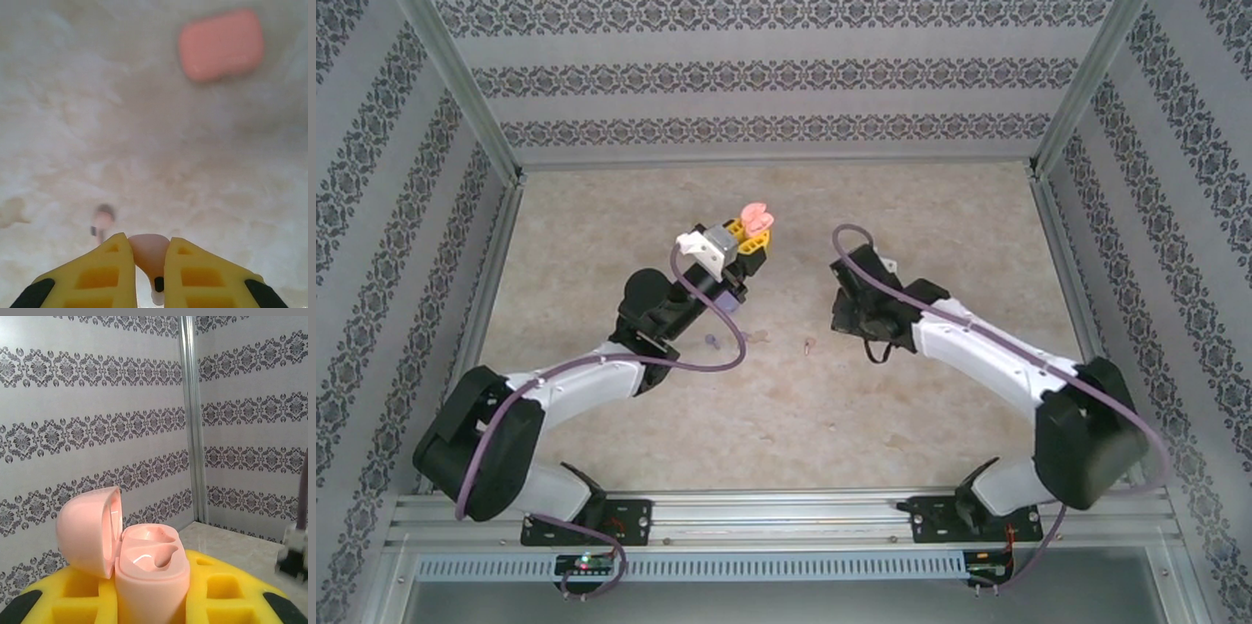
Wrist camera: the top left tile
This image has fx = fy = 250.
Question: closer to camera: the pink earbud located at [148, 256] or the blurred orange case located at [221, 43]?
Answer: The pink earbud.

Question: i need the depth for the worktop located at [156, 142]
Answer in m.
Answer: 0.206 metres.

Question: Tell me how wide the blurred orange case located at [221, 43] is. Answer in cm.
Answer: 5.8 centimetres.

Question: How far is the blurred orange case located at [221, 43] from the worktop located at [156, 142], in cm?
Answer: 8.7 centimetres.

